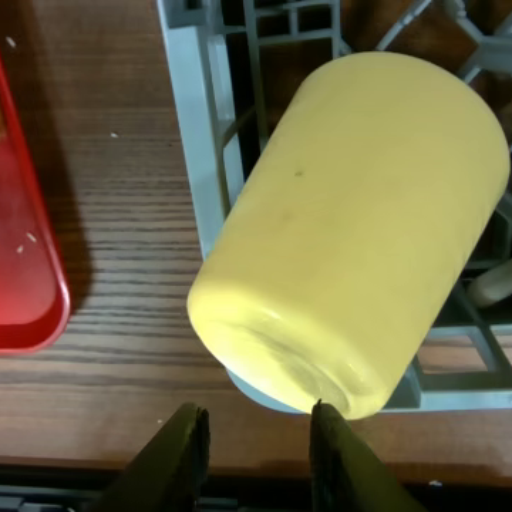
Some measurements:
**Let me know whether the yellow cup at <356, 221> exceeds 3 cm in width. Format: JSON**
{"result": true}

**how big is the yellow cup at <356, 221> lengthwise
Give it in centimeters. Format: JSON**
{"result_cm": 9.9}

